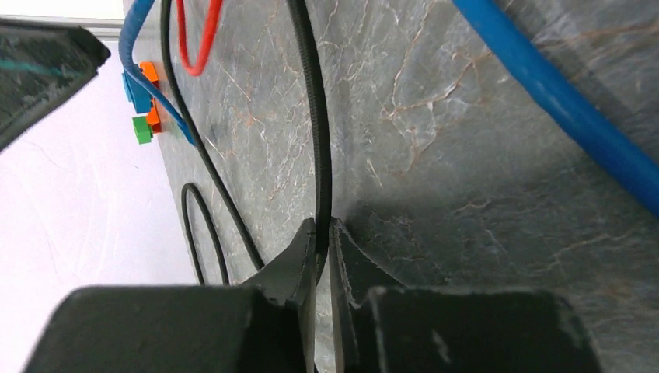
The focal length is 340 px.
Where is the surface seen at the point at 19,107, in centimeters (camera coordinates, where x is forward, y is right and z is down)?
(10.6, -9.8, -2.6)

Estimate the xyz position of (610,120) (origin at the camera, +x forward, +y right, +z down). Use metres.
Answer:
(0.063, 0.053, -0.013)

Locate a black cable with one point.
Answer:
(319, 141)

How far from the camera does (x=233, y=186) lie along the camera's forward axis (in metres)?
0.280

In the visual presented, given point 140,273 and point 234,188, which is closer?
point 234,188

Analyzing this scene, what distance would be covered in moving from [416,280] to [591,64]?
0.080m

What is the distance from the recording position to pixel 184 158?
437mm

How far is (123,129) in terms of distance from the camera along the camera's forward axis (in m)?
0.665

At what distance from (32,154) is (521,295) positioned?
782 mm

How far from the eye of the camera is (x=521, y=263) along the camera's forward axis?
0.084 metres

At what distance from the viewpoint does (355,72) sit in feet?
0.396

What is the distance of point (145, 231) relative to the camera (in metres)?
0.647

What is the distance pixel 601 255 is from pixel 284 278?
6.9 centimetres

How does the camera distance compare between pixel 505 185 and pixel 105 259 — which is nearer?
pixel 505 185

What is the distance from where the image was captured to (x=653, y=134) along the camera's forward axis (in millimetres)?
58

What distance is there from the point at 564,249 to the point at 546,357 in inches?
2.19

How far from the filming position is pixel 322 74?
138mm

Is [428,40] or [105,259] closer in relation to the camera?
[428,40]
